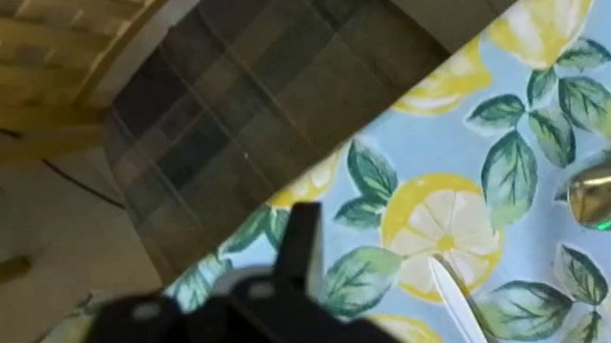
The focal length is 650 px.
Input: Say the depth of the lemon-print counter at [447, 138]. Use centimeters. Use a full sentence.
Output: In this image, the depth of the lemon-print counter at [447, 138] is roughly 38 cm.
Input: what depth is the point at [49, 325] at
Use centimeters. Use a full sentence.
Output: From the lens, the point at [49, 325] is about 169 cm away.
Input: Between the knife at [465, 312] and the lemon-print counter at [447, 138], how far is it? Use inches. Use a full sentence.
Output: The lemon-print counter at [447, 138] and the knife at [465, 312] are 4 in apart.
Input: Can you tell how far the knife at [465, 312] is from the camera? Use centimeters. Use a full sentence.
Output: Along the camera's viewing axis, the knife at [465, 312] is 38 cm out.
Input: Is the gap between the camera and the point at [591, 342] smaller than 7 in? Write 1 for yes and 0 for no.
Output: 0
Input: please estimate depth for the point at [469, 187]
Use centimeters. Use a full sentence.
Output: The depth of the point at [469, 187] is 37 cm.
